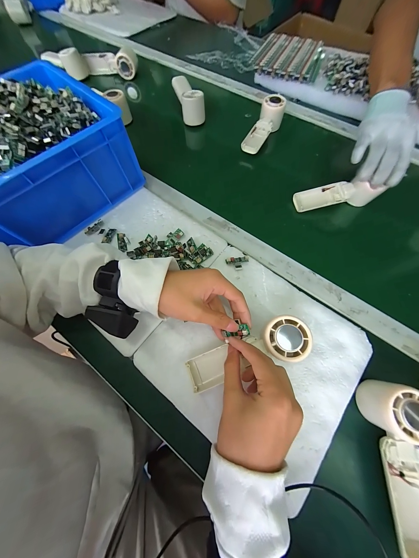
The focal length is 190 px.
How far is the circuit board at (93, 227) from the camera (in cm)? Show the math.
Opposite edges: (85, 234), (103, 222)
True span ≈ 4.2 cm
Span in the image = √((103 − 85)² + (234 − 222)²) = 22 px
Depth = focal length × true span ÷ span in the image = 190 × 4.2 ÷ 22 = 36.3 cm
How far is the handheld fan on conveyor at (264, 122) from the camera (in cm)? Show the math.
Opposite edges: (280, 94), (250, 154)
True span ≈ 16.4 cm
Span in the image = √((280 − 250)² + (154 − 94)²) = 67 px
Depth = focal length × true span ÷ span in the image = 190 × 16.4 ÷ 67 = 46.5 cm
